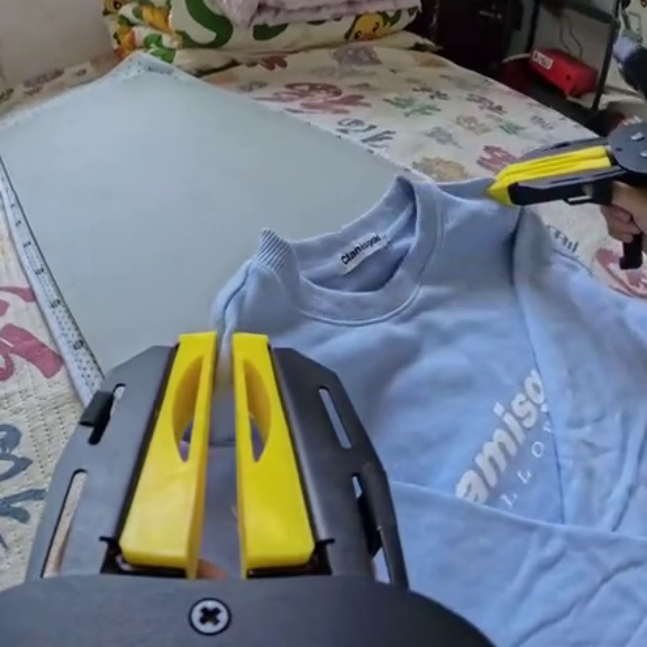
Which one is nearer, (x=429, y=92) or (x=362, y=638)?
(x=362, y=638)

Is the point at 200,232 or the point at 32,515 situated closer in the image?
the point at 32,515

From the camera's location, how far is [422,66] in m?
1.112

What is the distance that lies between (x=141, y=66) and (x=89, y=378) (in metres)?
1.073

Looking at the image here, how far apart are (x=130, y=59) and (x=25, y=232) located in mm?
890

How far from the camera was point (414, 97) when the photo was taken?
0.859m

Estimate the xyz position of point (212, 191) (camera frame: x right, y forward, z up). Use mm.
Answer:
(-147, 476, 185)

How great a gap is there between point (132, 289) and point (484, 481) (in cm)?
38.2

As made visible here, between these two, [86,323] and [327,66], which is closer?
[86,323]

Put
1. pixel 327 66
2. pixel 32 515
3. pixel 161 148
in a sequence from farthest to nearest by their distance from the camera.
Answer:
pixel 327 66 → pixel 161 148 → pixel 32 515

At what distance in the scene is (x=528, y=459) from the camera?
298 millimetres

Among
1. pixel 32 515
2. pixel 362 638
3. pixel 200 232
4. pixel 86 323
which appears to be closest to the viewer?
pixel 362 638

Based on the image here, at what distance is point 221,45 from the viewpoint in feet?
2.754

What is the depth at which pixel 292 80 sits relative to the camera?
0.871 meters

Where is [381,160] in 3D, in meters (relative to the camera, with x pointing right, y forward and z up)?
(0.105, 0.583, 0.265)

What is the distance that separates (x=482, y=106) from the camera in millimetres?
913

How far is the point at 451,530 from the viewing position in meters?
0.252

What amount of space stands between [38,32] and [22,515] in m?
1.686

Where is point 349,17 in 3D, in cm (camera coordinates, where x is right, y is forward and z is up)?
(15.8, 99.0, 99.6)

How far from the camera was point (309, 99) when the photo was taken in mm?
768

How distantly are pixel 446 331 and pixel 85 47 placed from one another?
66.67 inches

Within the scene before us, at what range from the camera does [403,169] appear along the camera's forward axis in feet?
1.881

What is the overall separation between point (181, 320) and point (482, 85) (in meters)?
1.324
